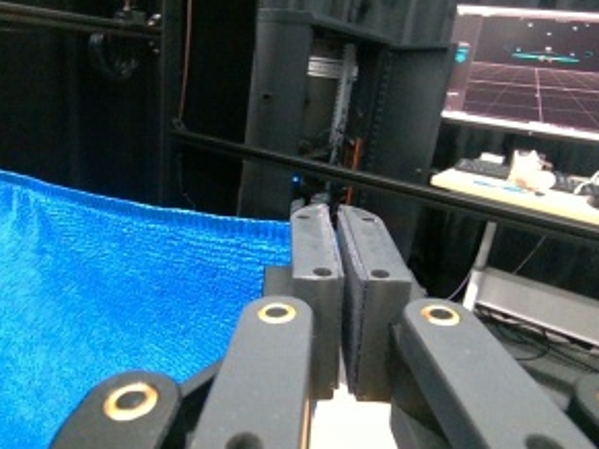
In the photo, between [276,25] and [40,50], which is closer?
[40,50]

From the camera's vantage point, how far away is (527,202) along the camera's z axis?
3.522ft

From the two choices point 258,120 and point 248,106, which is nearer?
point 248,106

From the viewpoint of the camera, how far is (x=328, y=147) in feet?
6.967

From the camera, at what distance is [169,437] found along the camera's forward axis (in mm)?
54

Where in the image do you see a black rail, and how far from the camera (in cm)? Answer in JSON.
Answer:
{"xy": [476, 204], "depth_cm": 101.6}

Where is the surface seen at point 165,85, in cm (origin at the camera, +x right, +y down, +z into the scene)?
(-42.9, -44.4, 142.6)

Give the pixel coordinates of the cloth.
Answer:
(66, 309)

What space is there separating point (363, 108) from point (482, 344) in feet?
6.733

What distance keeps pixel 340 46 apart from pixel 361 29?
324mm

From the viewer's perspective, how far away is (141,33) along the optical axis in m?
1.363

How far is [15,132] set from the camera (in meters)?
1.211

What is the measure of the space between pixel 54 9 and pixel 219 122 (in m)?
0.542

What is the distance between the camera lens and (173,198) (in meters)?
1.601

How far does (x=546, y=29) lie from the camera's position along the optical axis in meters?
1.316

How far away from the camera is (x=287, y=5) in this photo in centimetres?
224.4

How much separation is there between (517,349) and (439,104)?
1.040 m

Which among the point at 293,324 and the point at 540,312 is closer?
the point at 293,324

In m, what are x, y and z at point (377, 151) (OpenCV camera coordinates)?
(0.344, -0.322, 1.979)
